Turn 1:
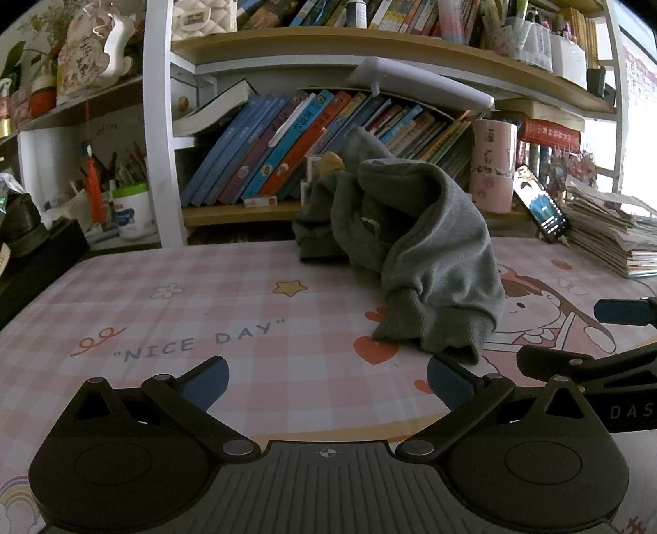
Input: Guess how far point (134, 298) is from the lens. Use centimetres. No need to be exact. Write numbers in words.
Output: twenty-nine centimetres
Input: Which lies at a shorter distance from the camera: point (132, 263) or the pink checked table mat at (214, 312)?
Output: the pink checked table mat at (214, 312)
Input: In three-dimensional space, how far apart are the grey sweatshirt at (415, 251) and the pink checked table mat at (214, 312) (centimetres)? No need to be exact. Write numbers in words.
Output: nineteen centimetres
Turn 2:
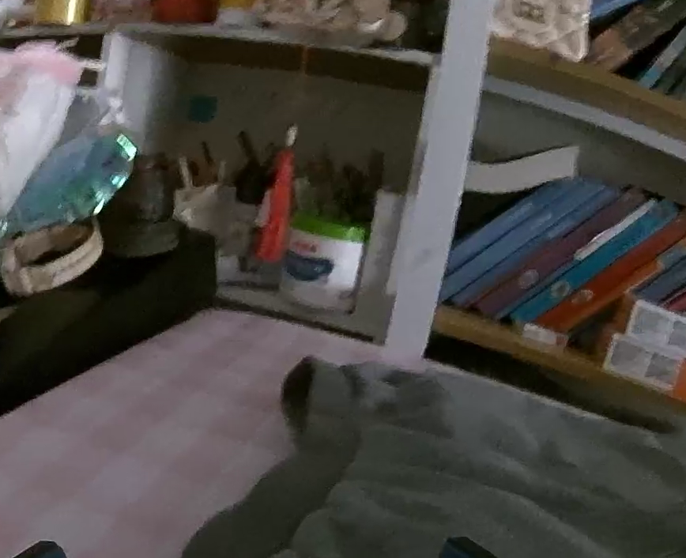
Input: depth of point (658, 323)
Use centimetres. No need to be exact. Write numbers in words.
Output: fifty-five centimetres
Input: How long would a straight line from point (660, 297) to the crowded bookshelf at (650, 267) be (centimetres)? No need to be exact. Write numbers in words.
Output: four centimetres
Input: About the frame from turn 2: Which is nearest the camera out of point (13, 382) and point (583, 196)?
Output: point (13, 382)
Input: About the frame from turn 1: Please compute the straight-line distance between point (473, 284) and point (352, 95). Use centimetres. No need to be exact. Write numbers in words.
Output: thirty-eight centimetres
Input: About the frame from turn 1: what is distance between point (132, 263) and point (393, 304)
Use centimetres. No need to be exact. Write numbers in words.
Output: thirty-seven centimetres
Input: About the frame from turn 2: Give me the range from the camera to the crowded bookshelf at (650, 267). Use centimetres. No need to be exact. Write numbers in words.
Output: fifty-nine centimetres
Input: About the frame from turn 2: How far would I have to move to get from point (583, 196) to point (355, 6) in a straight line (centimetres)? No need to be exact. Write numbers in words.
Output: thirty-one centimetres
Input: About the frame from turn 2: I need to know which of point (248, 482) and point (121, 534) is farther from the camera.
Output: point (248, 482)
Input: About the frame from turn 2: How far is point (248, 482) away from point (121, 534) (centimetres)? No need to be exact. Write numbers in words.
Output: eight centimetres
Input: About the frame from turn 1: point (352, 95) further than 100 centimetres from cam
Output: no
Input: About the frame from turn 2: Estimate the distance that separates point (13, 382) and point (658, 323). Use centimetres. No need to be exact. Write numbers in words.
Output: fifty-eight centimetres
